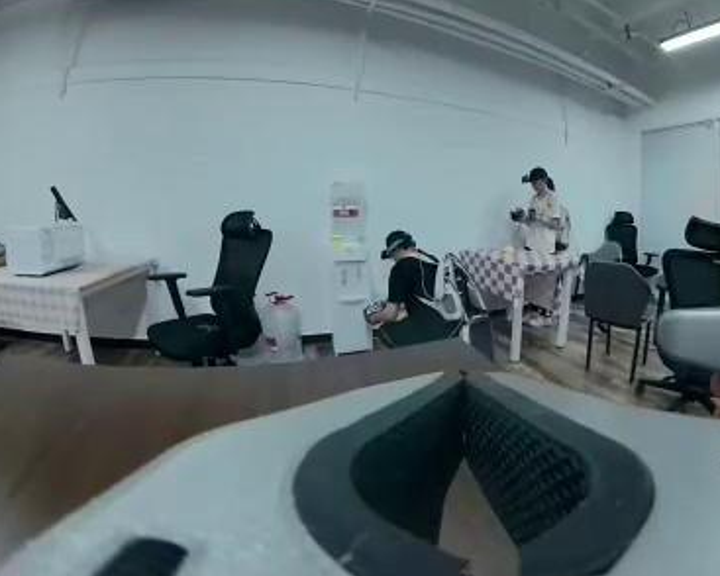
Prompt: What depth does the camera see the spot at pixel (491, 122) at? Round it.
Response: 2.4 meters

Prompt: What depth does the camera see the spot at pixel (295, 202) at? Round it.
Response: 2.3 meters

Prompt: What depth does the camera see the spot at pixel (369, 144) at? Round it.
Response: 2.3 meters

